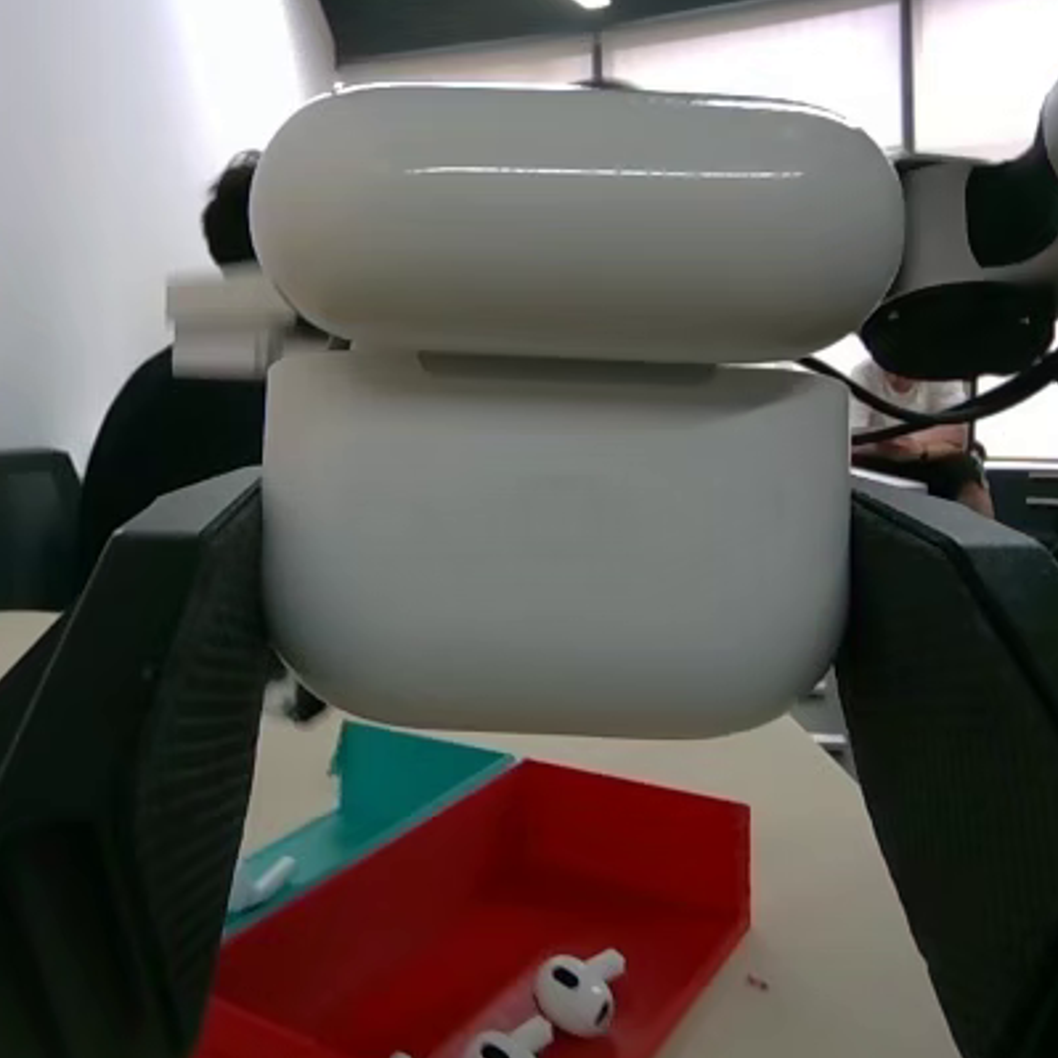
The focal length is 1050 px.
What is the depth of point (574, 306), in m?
0.08
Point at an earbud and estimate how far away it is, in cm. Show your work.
Location: (571, 990)
Edges: (536, 993), (611, 993)
Apparent span = 611 − 536 = 75 px
True span ≈ 1.8 cm
Depth = focal length × true span / apparent span = 1050 × 1.8 / 75 = 25.2 cm
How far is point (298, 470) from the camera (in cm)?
8.8
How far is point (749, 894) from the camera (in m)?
0.32
